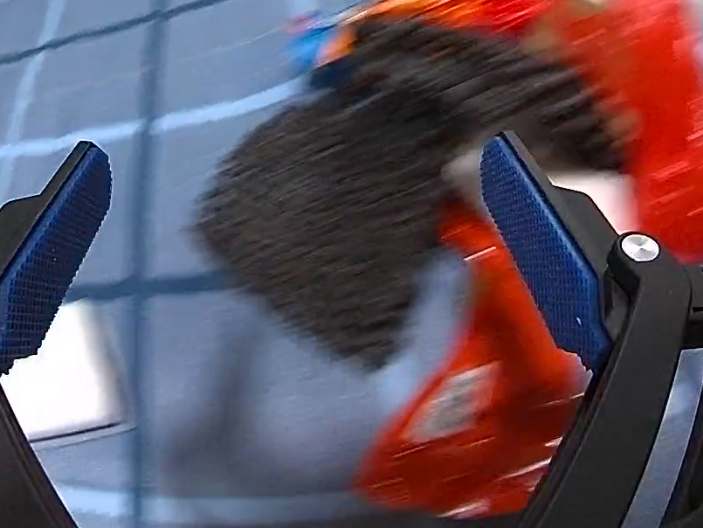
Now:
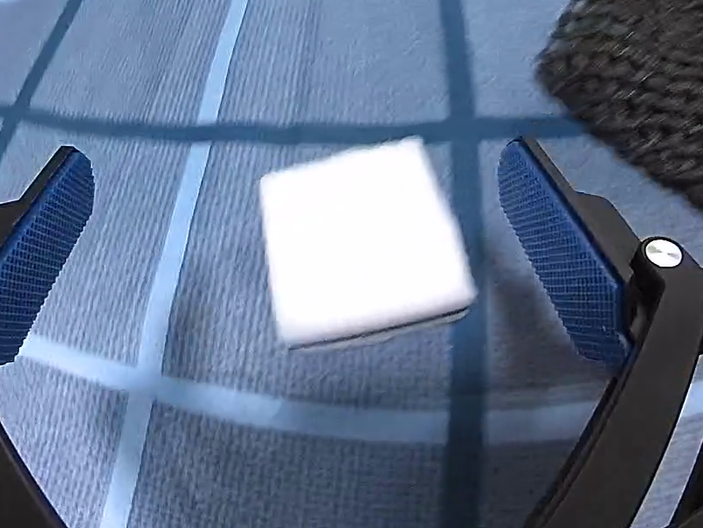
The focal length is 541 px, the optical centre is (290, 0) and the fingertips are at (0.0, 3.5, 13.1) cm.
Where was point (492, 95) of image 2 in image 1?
[163, 257]
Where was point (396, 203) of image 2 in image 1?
[58, 351]
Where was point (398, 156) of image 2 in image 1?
[63, 315]
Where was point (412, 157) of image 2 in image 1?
[74, 318]
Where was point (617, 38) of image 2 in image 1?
[255, 205]
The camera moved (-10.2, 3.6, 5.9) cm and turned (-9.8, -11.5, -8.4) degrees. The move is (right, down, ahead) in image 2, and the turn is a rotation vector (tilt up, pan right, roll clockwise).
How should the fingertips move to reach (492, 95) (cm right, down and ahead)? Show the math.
Same point in image 1: (163, 257)
Lens distortion: too large to triangulate
Estimated depth ≈ 19.3 cm
Right of the camera ≈ 7.6 cm
Down from the camera ≈ 3.6 cm
From the fingertips = (right, down, depth) − fingertips = (7.6, 3.6, 19.3) − (0.0, 3.5, 13.1) = (7.6, 0.1, 6.2) cm
If I closed now, would that point be between the fingertips? no
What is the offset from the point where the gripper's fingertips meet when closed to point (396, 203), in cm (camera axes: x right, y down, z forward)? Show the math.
Same point in image 1: (58, 351)
Lens distortion: too large to triangulate
Estimated depth ≈ 14.9 cm
Right of the camera ≈ 3.1 cm
Down from the camera ≈ 6.0 cm
From the fingertips = (right, down, depth) − fingertips = (3.1, 6.0, 14.9) − (0.0, 3.5, 13.1) = (3.1, 2.5, 1.8) cm
If I closed now, would that point be between the fingertips? no
